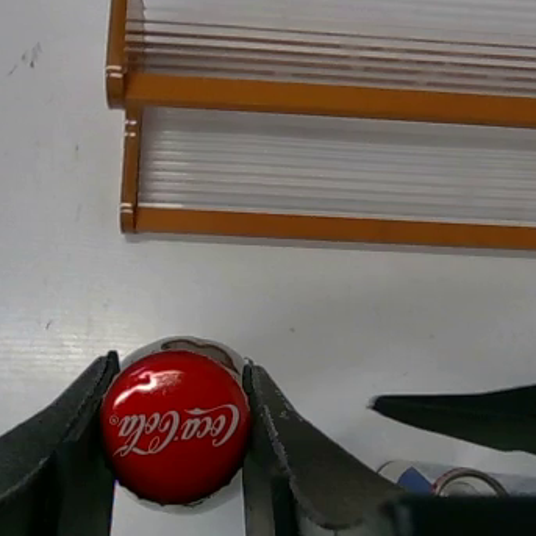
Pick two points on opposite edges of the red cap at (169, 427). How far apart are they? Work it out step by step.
Real size ≈ 2.5 cm
Opposite edges: (102, 427), (249, 427)
Size in pixels = 249 - 102 = 147 px
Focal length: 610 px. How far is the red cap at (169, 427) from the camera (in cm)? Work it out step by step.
Depth = focal length * real size / size in pixels = 610 * 2.5 / 147 = 10.4 cm
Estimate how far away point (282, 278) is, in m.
0.535
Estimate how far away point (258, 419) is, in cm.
11.5
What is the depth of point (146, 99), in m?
0.390
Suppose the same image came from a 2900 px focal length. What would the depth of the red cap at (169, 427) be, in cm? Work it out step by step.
Depth = focal length * real size / size in pixels = 2900 * 2.5 / 147 = 49.3 cm
